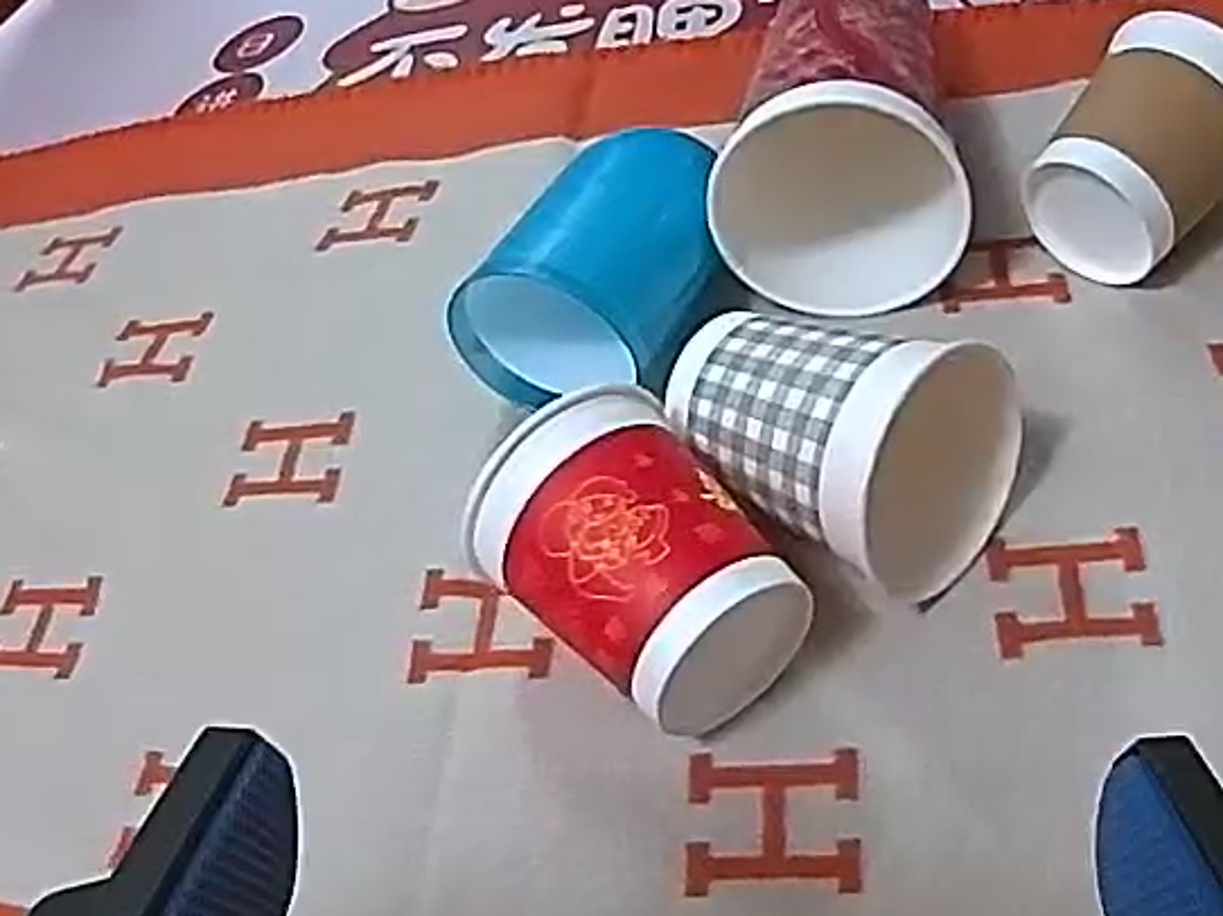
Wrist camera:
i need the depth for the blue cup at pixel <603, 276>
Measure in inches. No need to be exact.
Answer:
18 inches
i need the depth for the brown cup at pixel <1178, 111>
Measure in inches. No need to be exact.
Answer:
18 inches
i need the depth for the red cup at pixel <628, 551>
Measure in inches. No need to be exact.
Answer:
14 inches
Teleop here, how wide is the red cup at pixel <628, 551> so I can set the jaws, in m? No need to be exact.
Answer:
0.06 meters
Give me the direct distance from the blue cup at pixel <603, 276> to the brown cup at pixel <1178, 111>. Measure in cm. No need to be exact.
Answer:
21 centimeters
